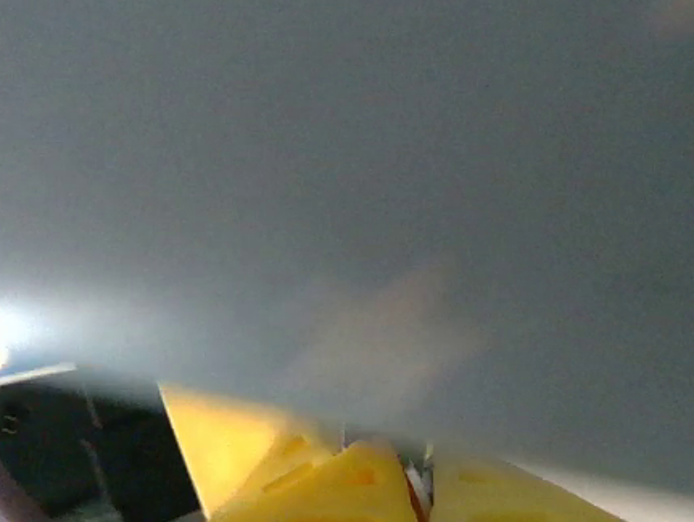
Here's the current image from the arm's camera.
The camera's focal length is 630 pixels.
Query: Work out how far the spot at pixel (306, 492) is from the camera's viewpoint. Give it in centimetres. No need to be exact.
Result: about 8 cm
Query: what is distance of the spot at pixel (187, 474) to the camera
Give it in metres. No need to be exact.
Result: about 0.18 m
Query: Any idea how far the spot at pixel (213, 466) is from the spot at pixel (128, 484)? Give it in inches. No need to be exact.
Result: about 3 in
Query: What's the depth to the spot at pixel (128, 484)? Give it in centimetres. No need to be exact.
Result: about 18 cm
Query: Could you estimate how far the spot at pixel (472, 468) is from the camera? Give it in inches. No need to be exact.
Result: about 3 in
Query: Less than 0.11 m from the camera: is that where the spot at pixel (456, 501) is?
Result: yes
